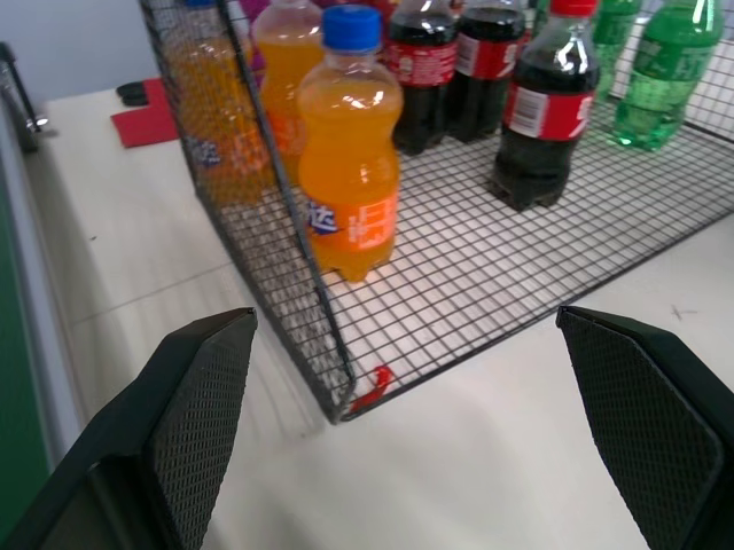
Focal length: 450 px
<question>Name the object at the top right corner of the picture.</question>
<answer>A green plastic drink bottle</answer>
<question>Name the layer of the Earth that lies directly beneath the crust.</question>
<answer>The mantle</answer>
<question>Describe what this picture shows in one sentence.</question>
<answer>A gripper's two dark jaws are in front of a black wire mesh basket holding bottles of orange, dark and green soft drinks on a white surface.</answer>
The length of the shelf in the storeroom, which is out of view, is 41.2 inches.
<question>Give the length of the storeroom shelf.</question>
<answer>41.2 inches</answer>
<question>Could you check if the point at <317, 222> is closer to the camera than 0.1 metres? (Y/N)</question>
<answer>N</answer>
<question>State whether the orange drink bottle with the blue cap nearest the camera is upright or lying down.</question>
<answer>It is standing upright.</answer>
<question>Where along the depth axis is the orange bottle at <348, 143>, counting from the camera? Use a full sentence.</question>
<answer>The orange bottle at <348, 143> lies at roughly 0.236 metres from the camera.</answer>
